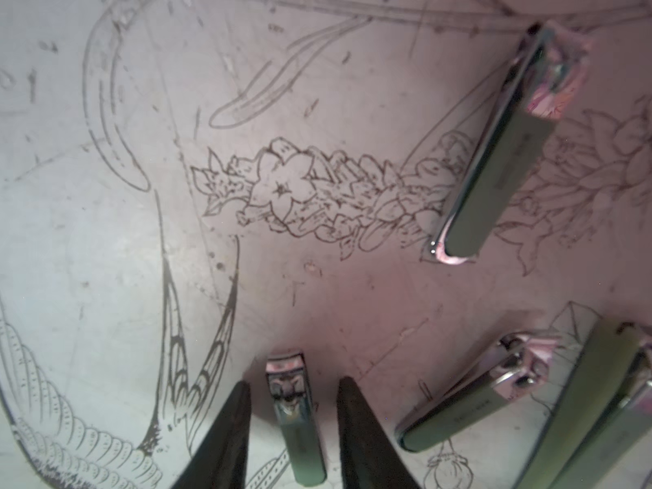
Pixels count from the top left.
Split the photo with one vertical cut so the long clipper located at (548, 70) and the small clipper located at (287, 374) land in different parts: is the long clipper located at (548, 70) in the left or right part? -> right
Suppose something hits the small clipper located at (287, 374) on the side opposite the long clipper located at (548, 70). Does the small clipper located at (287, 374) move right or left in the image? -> right
